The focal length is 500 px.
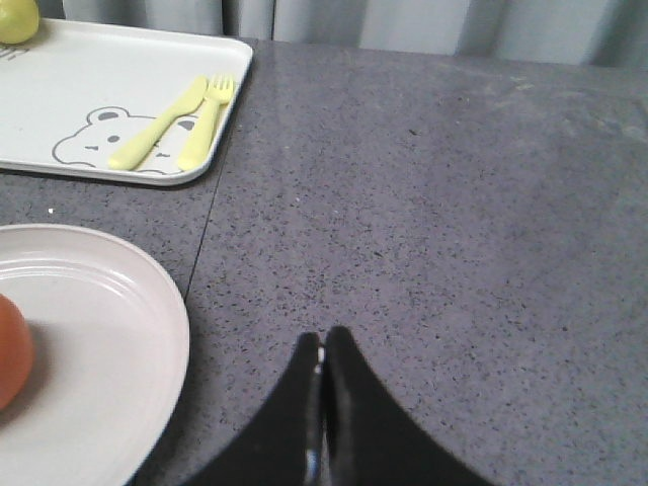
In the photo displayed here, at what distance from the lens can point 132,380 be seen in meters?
0.262

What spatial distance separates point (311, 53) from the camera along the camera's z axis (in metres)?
0.593

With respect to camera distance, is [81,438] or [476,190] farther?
[476,190]

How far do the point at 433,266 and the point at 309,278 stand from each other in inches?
3.49

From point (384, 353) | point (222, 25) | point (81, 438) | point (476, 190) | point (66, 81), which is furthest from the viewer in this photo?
point (222, 25)

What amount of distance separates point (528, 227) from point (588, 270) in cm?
5.3

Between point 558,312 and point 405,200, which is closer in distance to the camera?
point 558,312

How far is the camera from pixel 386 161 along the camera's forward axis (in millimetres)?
438

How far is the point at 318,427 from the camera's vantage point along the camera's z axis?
76 mm

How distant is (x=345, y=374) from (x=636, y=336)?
11.88 inches

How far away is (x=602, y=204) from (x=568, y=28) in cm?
30.7

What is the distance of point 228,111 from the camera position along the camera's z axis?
1.463 ft

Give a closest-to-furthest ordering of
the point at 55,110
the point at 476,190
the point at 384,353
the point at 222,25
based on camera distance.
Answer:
1. the point at 384,353
2. the point at 476,190
3. the point at 55,110
4. the point at 222,25

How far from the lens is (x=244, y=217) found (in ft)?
1.209

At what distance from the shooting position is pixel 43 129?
0.423 metres

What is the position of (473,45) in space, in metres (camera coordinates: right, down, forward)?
(0.194, -0.237, 0.640)

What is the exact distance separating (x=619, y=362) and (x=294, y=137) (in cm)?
30.2

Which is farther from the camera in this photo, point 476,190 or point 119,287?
point 476,190

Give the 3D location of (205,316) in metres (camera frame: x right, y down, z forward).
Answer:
(-0.070, 0.051, 0.301)

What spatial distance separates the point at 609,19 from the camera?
60.8cm

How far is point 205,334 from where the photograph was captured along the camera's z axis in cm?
29.2

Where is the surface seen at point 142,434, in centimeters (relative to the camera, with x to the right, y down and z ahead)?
(-8.2, 9.4, 23.2)

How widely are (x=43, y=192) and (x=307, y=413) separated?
14.10 inches
